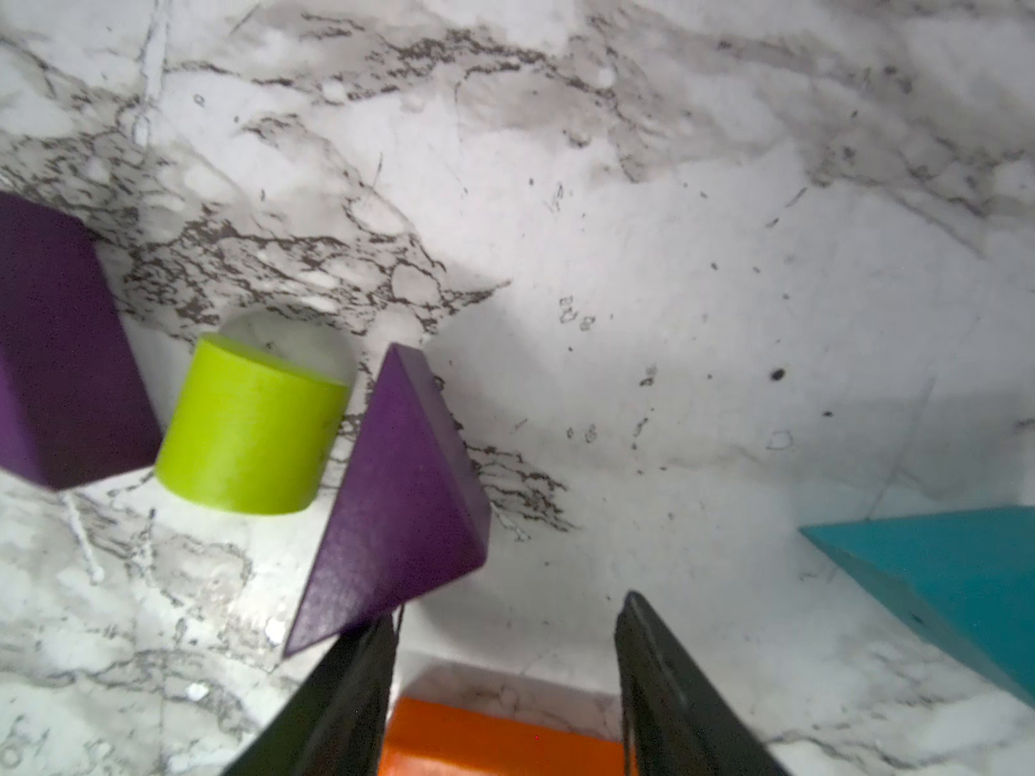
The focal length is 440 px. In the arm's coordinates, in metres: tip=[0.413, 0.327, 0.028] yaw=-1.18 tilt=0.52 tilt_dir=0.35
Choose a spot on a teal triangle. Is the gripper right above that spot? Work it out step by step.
Teal triangle: at (1012, 604)
Where the gripper would land: (513, 606)
Offset right in the picture ≈ 0.091 m
Offset up in the picture ≈ 0.012 m
Picture right, in the arm's axes = (cos(yaw), sin(yaw)) = (cos(-1.18), sin(-1.18)) = (0.381, -0.925)
Picture up, in the arm's axes = (-sin(yaw), cos(yaw)) = (0.925, 0.381)
Move = offset right × picture right + offset up × picture up = 0.091 × (0.381, -0.925) + 0.012 × (0.925, 0.381) = (0.046, -0.080) m
Target = tip + move = (0.413, 0.327) + (0.046, -0.080) = (0.459, 0.247) m
Distance to move = √(0.046² + (-0.080)²) = 0.092 m
Lined up (within 0.02 m)? 0.092 ≥ 0.02, so no
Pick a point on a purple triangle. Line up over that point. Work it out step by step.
Purple triangle: at (400, 496)
Where the gripper would land: (513, 606)
Offset right in the picture ≈ -0.021 m
Offset up in the picture ≈ 0.030 m
Picture right, in the arm's axes = (cos(yaw), sin(yaw)) = (cos(-1.18), sin(-1.18)) = (0.381, -0.925)
Picture up, in the arm's axes = (-sin(yaw), cos(yaw)) = (0.925, 0.381)
Move = offset right × picture right + offset up × picture up = -0.021 × (0.381, -0.925) + 0.030 × (0.925, 0.381) = (0.020, 0.031) m
Target = tip + move = (0.413, 0.327) + (0.020, 0.031) = (0.433, 0.358) m
Distance to move = √(0.020² + 0.031²) = 0.037 m
Lined up to begin with (within 0.02 m)? 0.037 ≥ 0.02, so no
